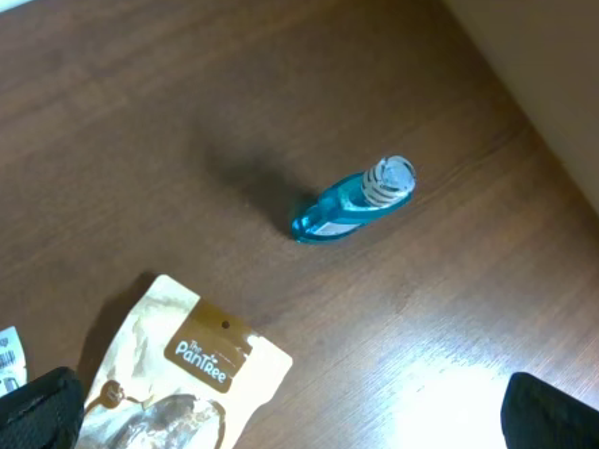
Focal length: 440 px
In standard pixel coordinates, does the cream packet at [191, 371] have a smaller x-coordinate than the barcode? No.
To widen the gap between the blue bottle at [371, 192] and the barcode by nudging only the barcode, which side of the barcode do you touch, left or right, in the camera's view? Right.
Drawing a vertical line through the blue bottle at [371, 192], how many of the cream packet at [191, 371] and the blue bottle at [371, 192] lie strictly to its left in the picture: none or one? One.
